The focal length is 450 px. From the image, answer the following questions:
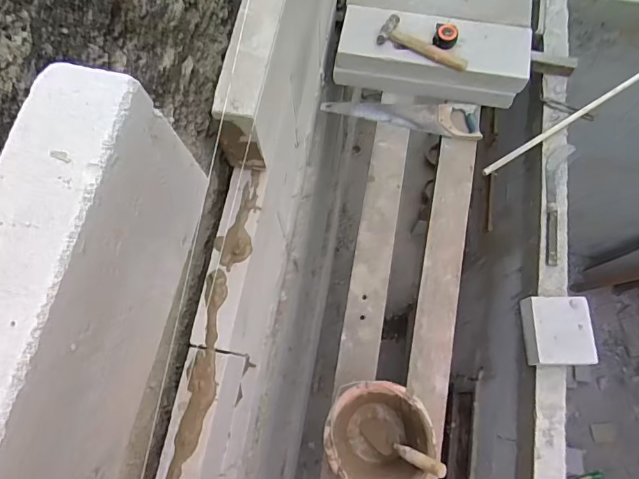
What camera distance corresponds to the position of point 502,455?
5.468 feet

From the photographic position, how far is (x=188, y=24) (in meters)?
0.73

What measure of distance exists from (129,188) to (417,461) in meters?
0.98

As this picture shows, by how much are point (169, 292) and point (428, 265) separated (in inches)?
40.78

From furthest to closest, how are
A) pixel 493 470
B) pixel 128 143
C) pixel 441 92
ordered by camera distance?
pixel 493 470 > pixel 441 92 > pixel 128 143

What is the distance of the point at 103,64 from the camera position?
1.732ft

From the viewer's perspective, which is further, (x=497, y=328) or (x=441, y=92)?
(x=497, y=328)

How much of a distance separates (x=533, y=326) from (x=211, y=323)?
1.04 metres

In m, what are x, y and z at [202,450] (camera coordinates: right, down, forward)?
(-0.202, 0.365, 0.783)

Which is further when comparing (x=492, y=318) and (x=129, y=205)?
(x=492, y=318)

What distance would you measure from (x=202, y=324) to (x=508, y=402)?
4.399 ft

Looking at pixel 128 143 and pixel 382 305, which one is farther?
pixel 382 305

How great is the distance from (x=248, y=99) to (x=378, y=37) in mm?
858

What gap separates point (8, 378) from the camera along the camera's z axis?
10.72 inches

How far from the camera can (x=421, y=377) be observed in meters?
1.29

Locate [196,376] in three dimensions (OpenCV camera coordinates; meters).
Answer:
(-0.220, 0.245, 0.810)

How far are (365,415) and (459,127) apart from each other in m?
0.98

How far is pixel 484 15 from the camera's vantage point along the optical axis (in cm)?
148.1

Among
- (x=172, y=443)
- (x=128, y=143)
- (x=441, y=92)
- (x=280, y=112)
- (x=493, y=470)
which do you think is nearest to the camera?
(x=128, y=143)

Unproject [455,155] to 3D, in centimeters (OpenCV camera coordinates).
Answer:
(43.7, -26.9, 144.9)

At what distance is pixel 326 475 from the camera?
47.35 inches

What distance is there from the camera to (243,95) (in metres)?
0.76

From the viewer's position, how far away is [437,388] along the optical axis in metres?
1.28
